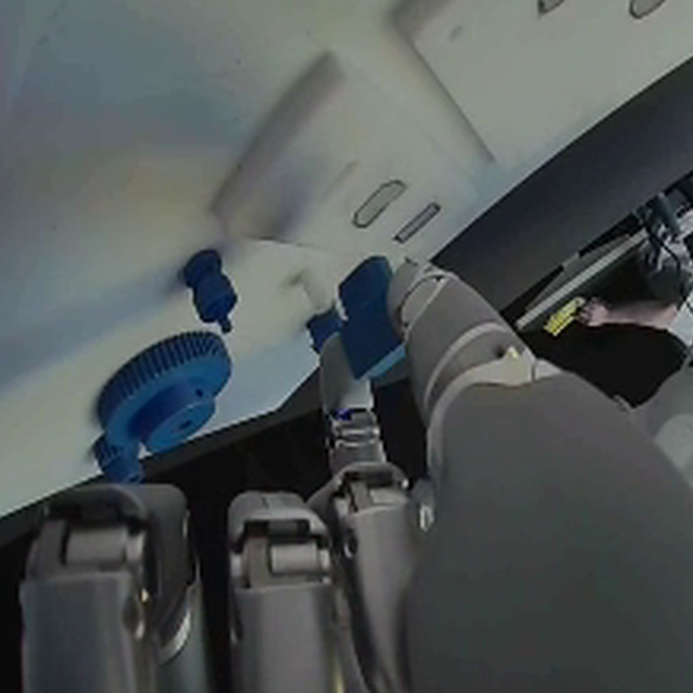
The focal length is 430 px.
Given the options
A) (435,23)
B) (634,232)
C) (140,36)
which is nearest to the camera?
(140,36)

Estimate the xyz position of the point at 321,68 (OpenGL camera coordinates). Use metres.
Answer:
(-0.008, 0.057, -0.104)

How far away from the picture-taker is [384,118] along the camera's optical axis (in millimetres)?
126

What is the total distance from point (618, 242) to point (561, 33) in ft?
4.814

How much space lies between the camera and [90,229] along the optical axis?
10.1 cm

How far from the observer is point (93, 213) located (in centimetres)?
9.8

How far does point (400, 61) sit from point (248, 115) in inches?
1.72

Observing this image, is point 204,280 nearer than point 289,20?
No

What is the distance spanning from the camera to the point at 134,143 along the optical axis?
90 millimetres

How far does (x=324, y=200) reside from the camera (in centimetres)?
14.3

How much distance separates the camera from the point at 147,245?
0.122 meters

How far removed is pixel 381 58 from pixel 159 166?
6.0 cm

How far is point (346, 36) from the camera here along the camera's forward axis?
10.0 centimetres

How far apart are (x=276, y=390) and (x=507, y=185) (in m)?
0.193

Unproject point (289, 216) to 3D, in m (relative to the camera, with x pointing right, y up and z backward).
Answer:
(-0.019, 0.034, -0.139)

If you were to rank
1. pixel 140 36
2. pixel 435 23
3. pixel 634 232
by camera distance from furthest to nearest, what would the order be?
pixel 634 232 → pixel 435 23 → pixel 140 36

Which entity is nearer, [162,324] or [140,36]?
[140,36]

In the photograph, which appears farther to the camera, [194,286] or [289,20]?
[194,286]

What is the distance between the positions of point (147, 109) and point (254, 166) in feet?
0.120

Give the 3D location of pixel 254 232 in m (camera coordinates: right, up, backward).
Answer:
(-0.029, 0.029, -0.136)

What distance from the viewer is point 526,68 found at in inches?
5.12

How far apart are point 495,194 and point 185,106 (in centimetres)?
17.8

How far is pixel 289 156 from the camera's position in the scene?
0.383 ft
